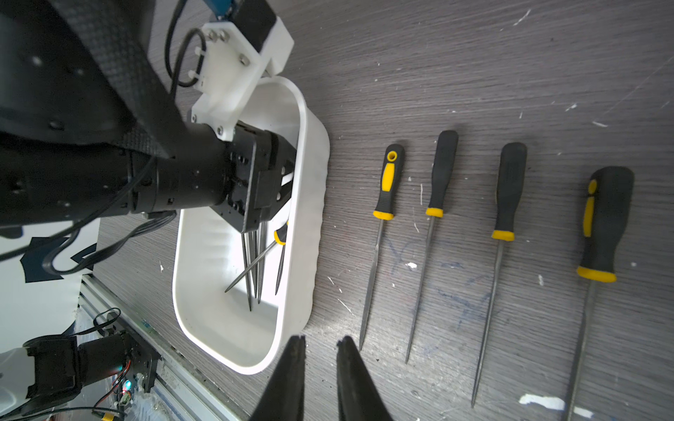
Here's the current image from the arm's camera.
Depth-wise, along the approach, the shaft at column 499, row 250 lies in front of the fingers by 7.5 centimetres.
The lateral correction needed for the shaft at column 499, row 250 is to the right.
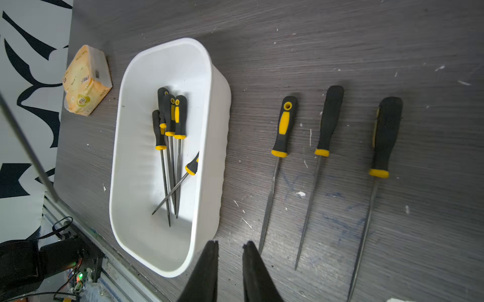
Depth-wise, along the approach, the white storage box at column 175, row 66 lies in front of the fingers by 18.8 centimetres.
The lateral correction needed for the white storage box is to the left.
